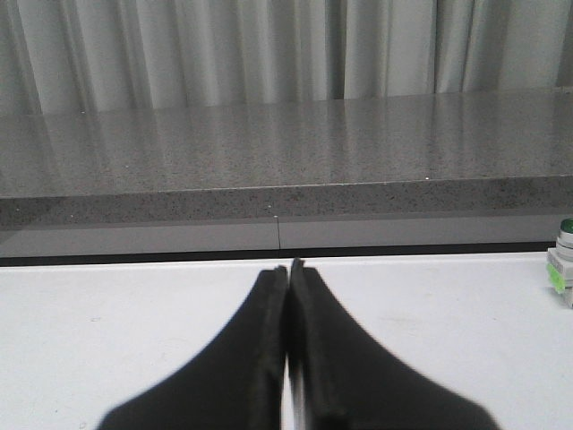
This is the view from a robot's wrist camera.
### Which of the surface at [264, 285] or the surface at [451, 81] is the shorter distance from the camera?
The surface at [264, 285].

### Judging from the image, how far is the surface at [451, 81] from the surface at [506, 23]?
About 18.1cm.

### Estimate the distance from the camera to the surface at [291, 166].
About 58.5cm.

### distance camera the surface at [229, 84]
About 110.1cm.

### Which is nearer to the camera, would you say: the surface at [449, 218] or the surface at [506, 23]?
The surface at [449, 218].

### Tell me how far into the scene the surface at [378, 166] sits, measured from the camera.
About 55.7cm.

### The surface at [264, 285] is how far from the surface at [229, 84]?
About 104.5cm.

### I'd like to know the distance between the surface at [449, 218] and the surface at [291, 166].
About 20.8cm.

